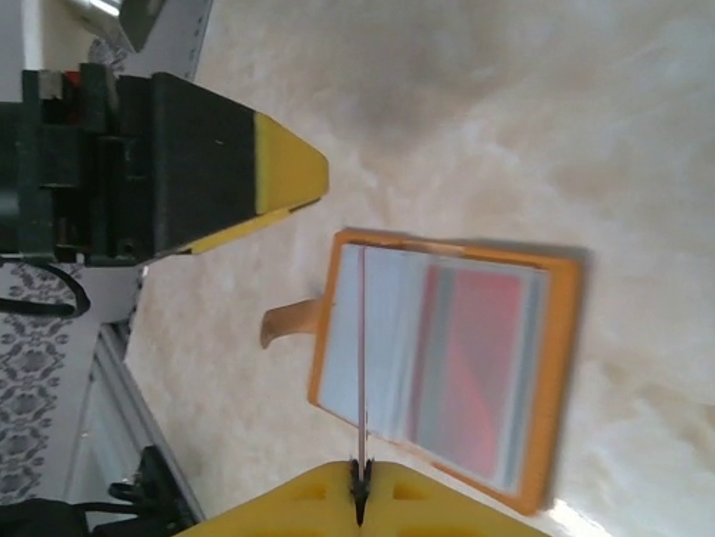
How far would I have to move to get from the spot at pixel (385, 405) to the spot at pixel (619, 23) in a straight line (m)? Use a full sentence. distance from the spot at pixel (385, 405) to the spot at pixel (619, 23) is roughly 0.203m
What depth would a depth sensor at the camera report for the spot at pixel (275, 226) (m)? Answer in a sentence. The distance from the camera to the spot at pixel (275, 226) comes out to 0.395m.
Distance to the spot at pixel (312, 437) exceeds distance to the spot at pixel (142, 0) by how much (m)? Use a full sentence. The additional distance from the camera to the spot at pixel (312, 437), beyond the spot at pixel (142, 0), is 0.125m.
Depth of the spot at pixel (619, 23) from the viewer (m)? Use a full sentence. Along the camera's viewing axis, the spot at pixel (619, 23) is 0.217m out.
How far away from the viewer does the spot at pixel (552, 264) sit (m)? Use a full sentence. The range from the camera to the spot at pixel (552, 264) is 0.223m.
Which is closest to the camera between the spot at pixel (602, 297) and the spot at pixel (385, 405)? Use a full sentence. Between the spot at pixel (602, 297) and the spot at pixel (385, 405), the one closer to the camera is the spot at pixel (602, 297).
